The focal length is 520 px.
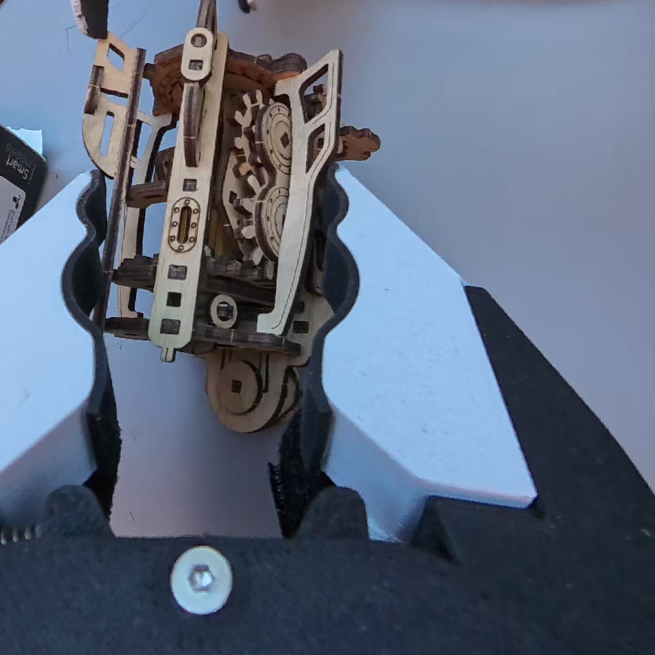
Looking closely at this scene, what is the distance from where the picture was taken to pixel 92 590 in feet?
0.171

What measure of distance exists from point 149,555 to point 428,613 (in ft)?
0.087

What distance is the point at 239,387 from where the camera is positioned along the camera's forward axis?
158mm

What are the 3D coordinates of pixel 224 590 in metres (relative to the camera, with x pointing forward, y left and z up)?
(0.056, 0.011, -0.025)

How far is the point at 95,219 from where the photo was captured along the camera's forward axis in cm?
10.9

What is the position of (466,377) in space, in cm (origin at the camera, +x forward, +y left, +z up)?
(8.4, -1.9, -0.6)

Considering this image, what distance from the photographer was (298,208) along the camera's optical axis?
12.5 cm

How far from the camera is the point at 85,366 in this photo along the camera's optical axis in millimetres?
74

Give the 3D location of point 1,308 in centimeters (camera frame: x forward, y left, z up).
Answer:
(7.9, 5.4, 0.3)

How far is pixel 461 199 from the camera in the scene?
19.5cm

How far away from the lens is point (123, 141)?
0.122m

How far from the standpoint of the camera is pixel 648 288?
0.630ft

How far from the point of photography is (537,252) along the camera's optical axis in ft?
0.633

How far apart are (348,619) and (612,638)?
26 mm
